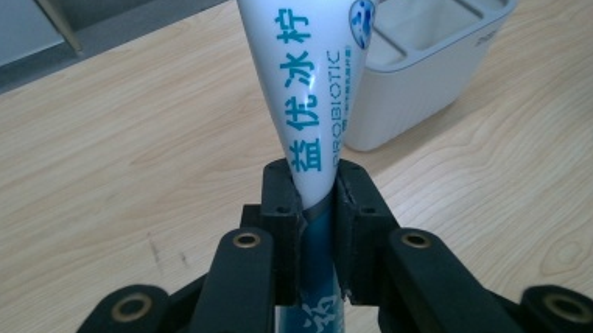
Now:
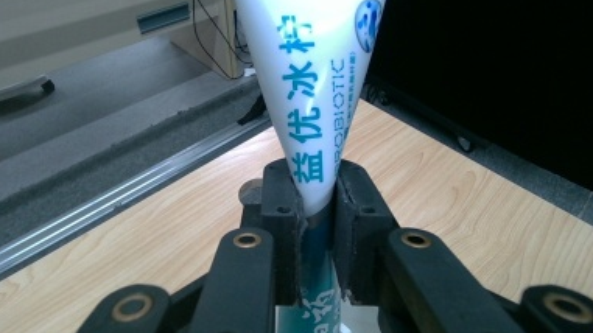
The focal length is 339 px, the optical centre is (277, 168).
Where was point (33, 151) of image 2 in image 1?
[134, 11]
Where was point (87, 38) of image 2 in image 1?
out of view
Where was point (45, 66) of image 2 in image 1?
out of view
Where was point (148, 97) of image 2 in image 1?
out of view
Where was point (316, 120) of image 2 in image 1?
moved
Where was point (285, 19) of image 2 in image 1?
moved
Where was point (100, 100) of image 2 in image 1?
out of view
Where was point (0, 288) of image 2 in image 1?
[178, 25]
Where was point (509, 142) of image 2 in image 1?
out of view
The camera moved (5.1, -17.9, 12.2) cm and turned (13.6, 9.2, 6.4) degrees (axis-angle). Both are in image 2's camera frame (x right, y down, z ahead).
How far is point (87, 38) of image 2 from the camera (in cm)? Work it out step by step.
Match in image 1: out of view, so can't triangulate
Depth ≈ 113.6 cm
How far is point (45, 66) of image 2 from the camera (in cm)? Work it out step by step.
Match in image 1: out of view, so can't triangulate
Depth ≈ 109.5 cm
